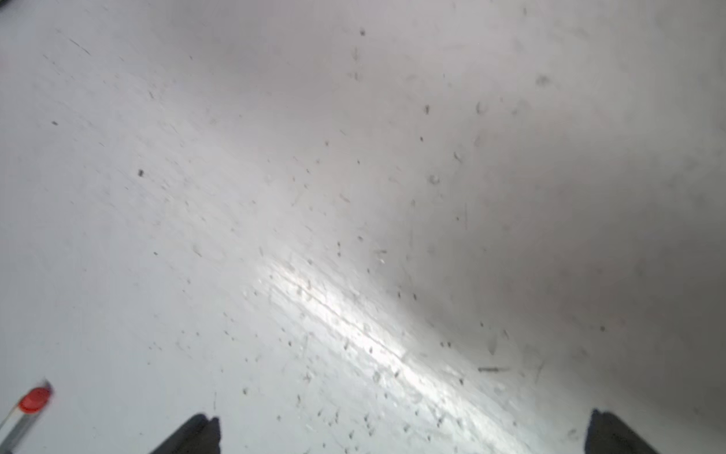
Say whether point (433,208) is located less than 360 mm from the camera that shot this. Yes or no?

Yes.

distance from camera to point (691,368)?

Somewhere near 112 mm.

Say the depth of point (420,429).

About 149 mm.

